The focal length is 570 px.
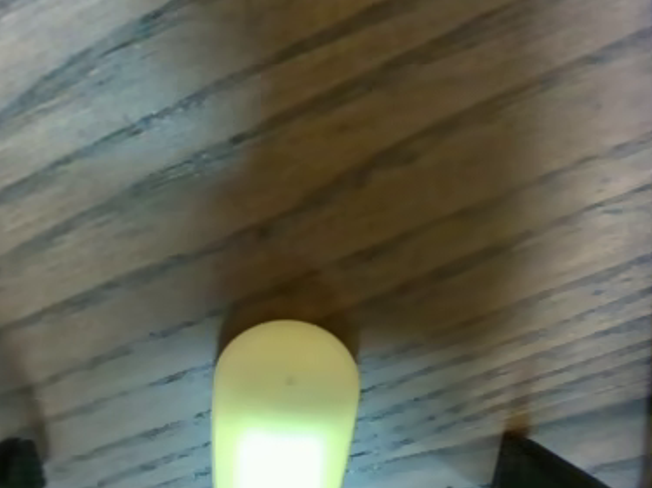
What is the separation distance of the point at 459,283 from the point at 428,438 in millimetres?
28

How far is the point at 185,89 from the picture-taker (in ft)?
0.240

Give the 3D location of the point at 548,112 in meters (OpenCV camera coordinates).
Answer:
(0.029, -0.017, 0.078)

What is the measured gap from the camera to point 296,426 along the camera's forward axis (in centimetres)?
7.7

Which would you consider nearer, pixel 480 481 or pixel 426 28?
pixel 426 28

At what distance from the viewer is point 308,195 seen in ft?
0.261

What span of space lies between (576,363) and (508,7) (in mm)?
54

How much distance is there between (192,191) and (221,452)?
39mm

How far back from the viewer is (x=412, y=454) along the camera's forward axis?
0.097 meters

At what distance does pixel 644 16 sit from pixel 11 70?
0.080 m

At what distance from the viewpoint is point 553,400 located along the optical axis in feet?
0.309

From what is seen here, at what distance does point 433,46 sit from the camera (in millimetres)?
74

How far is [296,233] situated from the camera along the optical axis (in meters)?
0.081

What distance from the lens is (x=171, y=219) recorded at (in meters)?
0.079

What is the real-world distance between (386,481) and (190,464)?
0.113 ft

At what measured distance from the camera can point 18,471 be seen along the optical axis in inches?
3.22

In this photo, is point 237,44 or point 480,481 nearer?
point 237,44

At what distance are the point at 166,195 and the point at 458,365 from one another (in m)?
0.052

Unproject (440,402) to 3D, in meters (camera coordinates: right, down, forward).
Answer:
(0.018, 0.026, 0.093)

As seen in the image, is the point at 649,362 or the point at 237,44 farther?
the point at 649,362

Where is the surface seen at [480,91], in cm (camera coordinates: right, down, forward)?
(2.0, -2.0, 7.6)
